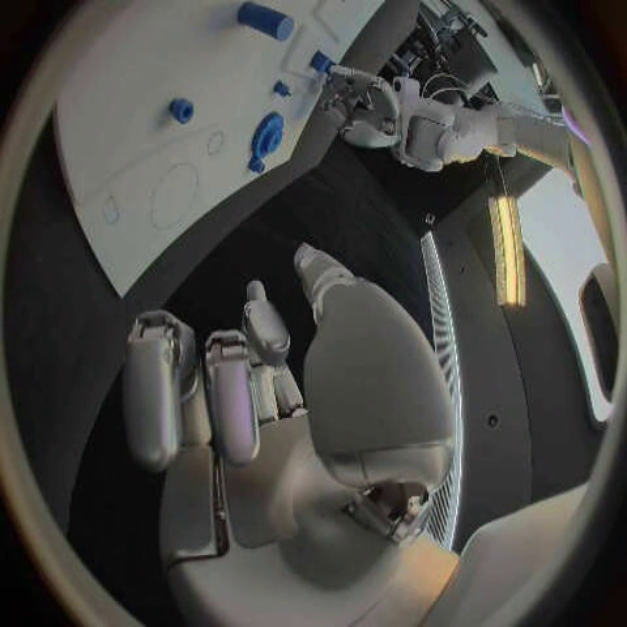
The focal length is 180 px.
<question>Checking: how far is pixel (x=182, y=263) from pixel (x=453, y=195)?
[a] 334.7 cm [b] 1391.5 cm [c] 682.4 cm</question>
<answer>a</answer>
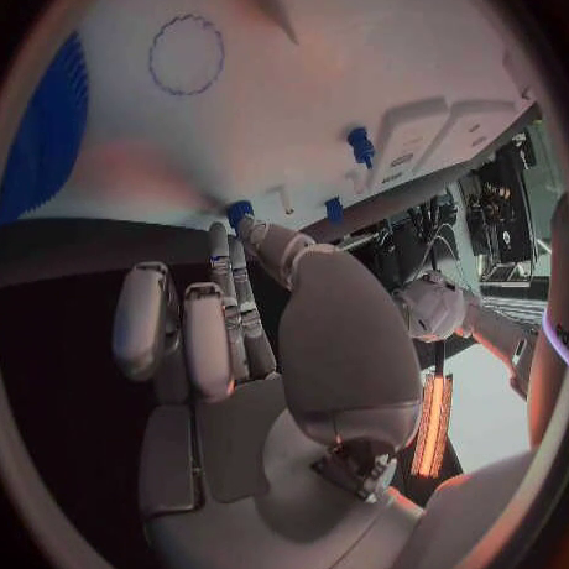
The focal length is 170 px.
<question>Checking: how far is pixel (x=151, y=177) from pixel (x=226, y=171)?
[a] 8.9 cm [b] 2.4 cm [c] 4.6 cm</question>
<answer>c</answer>
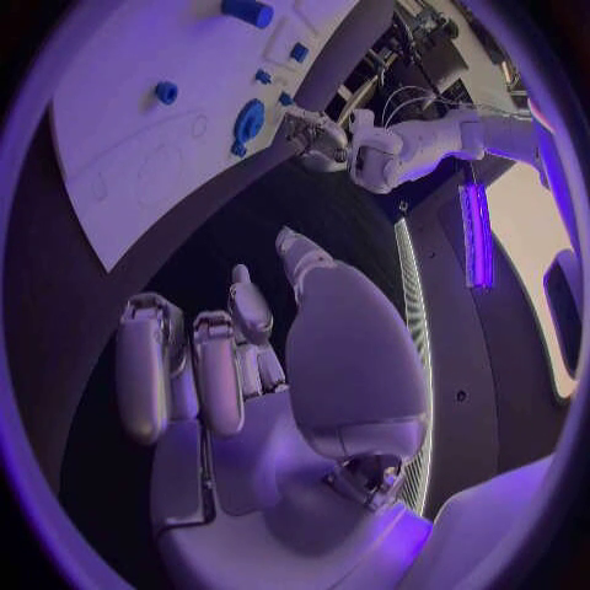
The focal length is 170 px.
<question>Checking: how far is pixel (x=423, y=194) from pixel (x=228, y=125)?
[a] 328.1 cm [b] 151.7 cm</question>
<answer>a</answer>
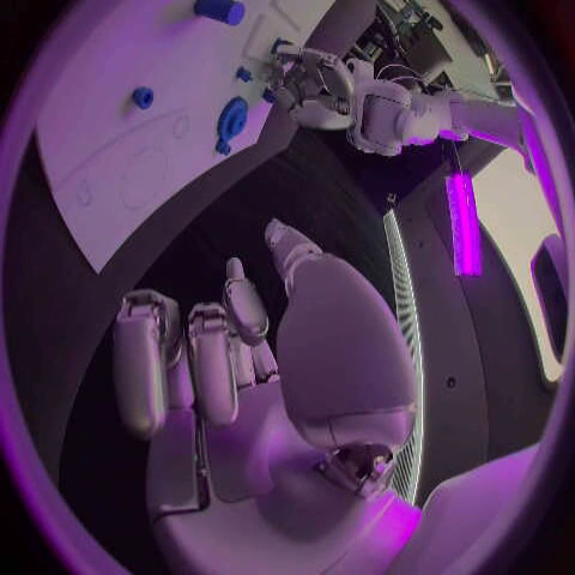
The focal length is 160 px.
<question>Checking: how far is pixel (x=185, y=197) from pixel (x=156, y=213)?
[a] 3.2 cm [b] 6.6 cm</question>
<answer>b</answer>
